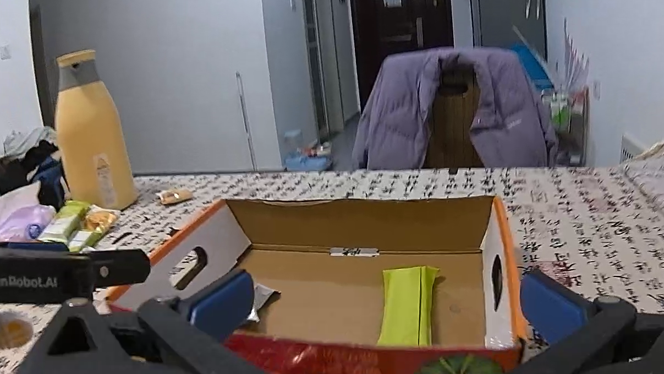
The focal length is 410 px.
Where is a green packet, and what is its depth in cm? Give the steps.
Location: (408, 305)
Edges: (383, 304), (432, 308)
Apparent size = √((432 - 383)² + (308 - 304)²) = 49 px
Real size ≈ 4.5 cm
Depth = focal length · real size / apparent size = 410 · 4.5 / 49 = 37.7 cm
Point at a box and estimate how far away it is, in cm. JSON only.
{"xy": [354, 221], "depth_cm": 46.1}
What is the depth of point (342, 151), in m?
3.580
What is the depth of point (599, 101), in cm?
168.8
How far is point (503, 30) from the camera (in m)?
2.834
